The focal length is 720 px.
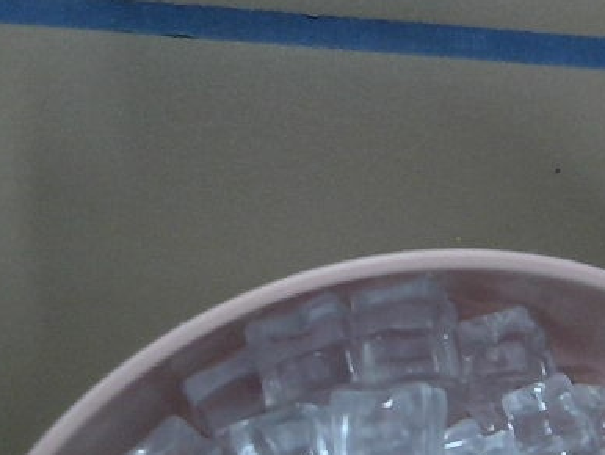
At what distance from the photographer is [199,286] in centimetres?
22.9

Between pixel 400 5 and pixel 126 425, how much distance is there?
5.82 inches

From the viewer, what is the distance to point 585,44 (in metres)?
0.23

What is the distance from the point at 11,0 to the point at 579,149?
18.2cm

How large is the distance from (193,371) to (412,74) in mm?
115

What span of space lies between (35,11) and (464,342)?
0.16 metres

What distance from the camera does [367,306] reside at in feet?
0.56

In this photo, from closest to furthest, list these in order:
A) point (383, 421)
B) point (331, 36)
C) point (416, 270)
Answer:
point (416, 270)
point (383, 421)
point (331, 36)

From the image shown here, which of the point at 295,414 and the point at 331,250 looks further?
the point at 331,250

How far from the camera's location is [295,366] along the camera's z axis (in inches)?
6.86

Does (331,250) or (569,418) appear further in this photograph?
(331,250)

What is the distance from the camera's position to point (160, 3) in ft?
0.73

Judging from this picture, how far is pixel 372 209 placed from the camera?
23.1cm

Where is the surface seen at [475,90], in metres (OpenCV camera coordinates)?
(0.055, -0.043, 0.230)

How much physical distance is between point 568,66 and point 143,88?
0.439 feet

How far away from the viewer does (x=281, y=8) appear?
22.6 cm

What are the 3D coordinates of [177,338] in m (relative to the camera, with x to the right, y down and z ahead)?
(-0.022, 0.020, 0.131)

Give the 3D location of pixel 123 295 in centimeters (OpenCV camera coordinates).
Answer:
(-5.6, 2.2, 22.8)

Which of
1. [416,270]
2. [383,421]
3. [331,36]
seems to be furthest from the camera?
[331,36]

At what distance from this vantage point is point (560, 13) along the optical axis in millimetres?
230

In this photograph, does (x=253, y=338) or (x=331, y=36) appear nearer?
(x=253, y=338)

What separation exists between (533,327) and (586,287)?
0.148ft

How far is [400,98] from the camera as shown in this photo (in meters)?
0.23
